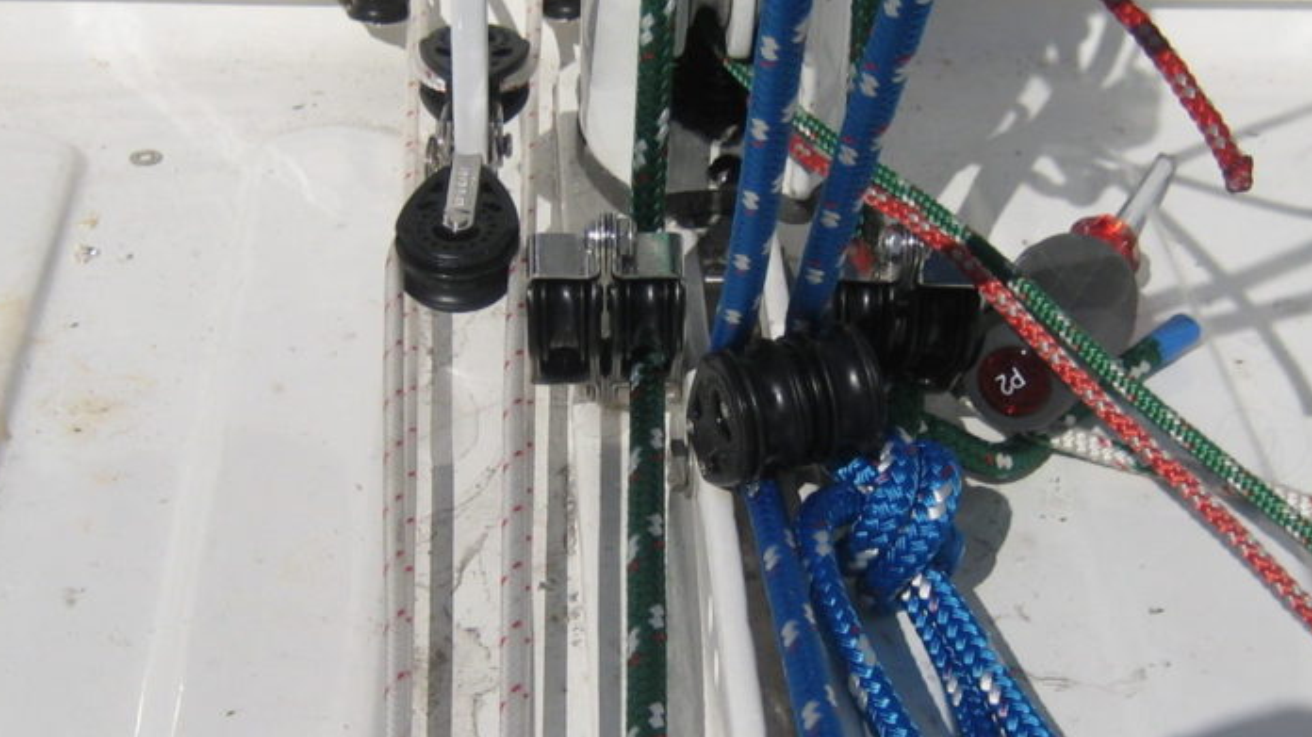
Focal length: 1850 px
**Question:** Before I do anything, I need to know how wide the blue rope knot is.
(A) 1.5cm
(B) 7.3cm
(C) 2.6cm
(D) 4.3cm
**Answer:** D

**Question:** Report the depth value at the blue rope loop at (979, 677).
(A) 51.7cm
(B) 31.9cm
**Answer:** A

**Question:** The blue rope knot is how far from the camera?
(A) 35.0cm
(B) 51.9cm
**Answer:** B

